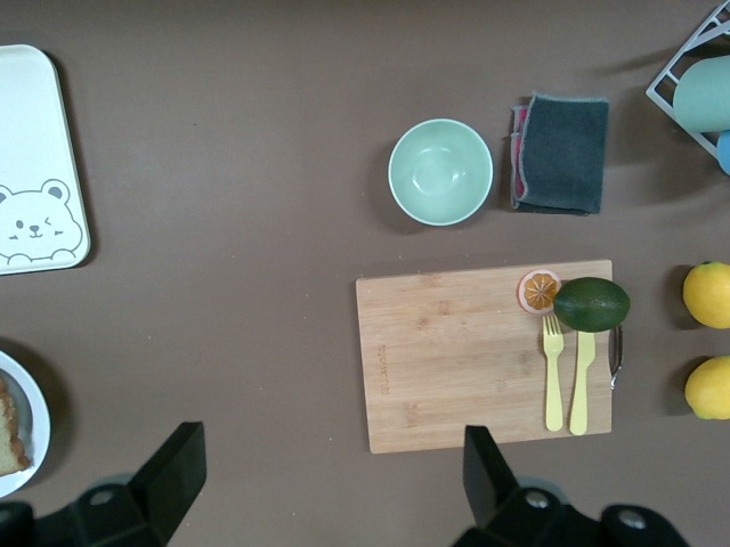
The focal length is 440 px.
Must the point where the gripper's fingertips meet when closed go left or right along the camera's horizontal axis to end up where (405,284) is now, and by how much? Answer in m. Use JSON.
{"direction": "right", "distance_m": 0.059}

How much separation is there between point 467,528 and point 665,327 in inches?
15.33

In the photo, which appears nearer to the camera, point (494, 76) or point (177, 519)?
point (177, 519)

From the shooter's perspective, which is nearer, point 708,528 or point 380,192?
point 380,192

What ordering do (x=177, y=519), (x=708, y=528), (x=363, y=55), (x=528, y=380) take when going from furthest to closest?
(x=708, y=528) > (x=528, y=380) > (x=363, y=55) > (x=177, y=519)

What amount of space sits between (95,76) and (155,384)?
39.7cm

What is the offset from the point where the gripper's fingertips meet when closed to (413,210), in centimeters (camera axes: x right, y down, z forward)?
(6.6, -13.8, 36.7)

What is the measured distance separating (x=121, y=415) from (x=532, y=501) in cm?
63.3

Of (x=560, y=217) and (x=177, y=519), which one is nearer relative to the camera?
(x=177, y=519)

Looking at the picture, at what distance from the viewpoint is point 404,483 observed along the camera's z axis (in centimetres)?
61.3

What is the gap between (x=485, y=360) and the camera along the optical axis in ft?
1.889

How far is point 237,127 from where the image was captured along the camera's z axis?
1.789 feet

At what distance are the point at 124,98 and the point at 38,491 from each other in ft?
1.795

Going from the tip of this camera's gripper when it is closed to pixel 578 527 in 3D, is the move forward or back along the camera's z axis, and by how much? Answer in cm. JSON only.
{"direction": "back", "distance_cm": 6.3}

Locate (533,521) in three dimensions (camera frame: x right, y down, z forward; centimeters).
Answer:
(3.7, 5.5, 9.7)

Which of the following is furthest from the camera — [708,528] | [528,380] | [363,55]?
[708,528]

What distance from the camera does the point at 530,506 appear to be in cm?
10.1

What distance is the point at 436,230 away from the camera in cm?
56.5

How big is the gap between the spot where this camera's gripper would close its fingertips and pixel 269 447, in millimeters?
490

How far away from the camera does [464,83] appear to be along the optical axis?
541 millimetres

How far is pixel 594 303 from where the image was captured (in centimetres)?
50.6

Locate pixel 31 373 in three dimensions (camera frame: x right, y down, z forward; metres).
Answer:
(-0.450, 0.131, 0.585)

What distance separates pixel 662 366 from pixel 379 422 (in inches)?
15.37

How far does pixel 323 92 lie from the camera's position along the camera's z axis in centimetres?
54.1

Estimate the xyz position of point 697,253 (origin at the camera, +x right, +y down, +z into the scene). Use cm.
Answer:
(43.1, -2.9, 57.1)

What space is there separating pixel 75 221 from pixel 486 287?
52.8cm

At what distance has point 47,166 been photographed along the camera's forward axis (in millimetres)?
546
